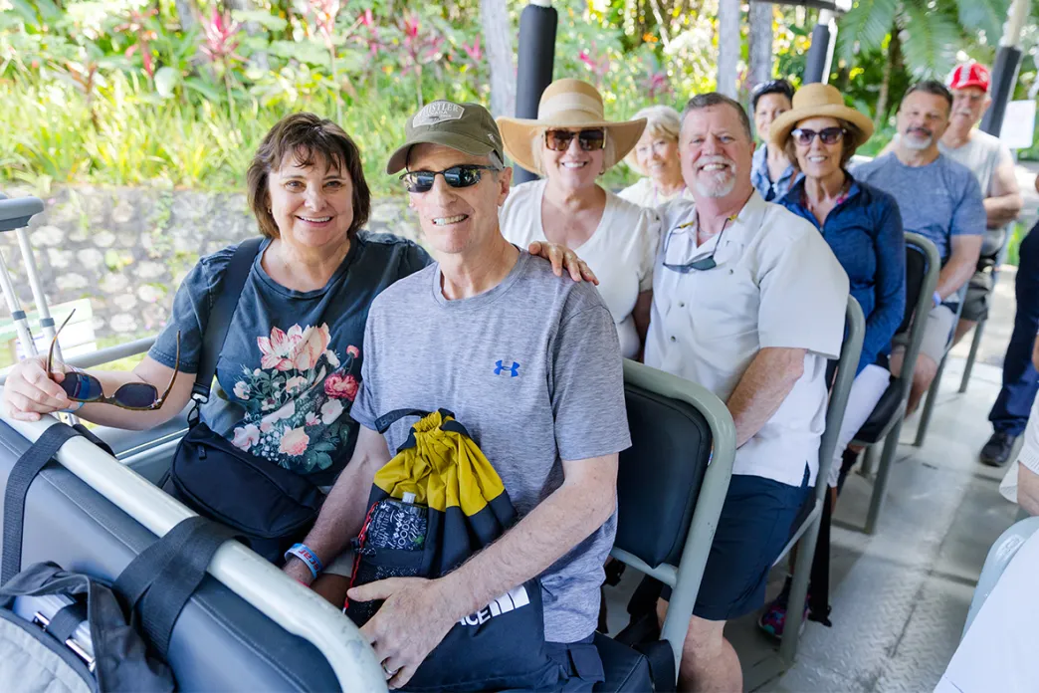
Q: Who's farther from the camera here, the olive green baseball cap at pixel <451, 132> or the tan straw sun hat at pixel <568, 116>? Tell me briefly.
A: The tan straw sun hat, by depth.
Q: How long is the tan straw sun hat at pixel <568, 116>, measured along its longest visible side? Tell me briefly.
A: It's 0.35 meters long.
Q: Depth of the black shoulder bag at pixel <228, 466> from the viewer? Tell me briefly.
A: It's about 1.69 meters away.
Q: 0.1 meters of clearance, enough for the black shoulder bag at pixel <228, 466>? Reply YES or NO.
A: NO
